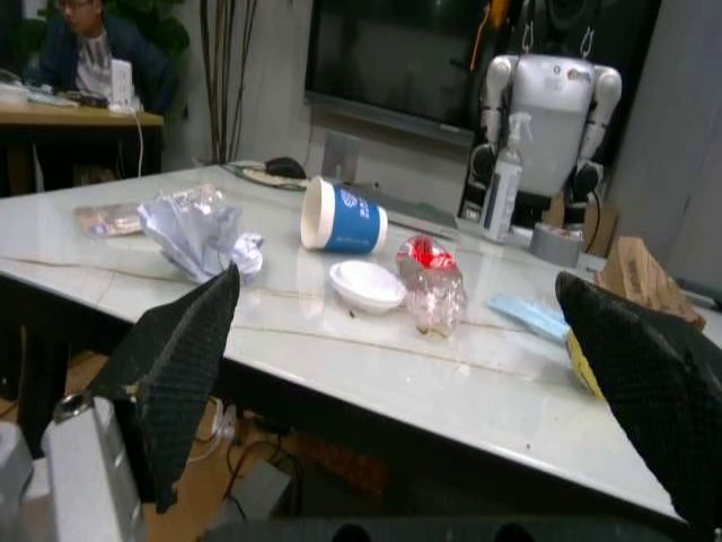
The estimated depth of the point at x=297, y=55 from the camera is 260.3 cm.
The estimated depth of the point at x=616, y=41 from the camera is 205.7 cm.
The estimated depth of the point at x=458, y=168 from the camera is 251.6 cm.
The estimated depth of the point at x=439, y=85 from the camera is 234.3 cm.
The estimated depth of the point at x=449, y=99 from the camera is 234.7 cm.
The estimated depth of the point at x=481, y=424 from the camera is 29.7 cm.
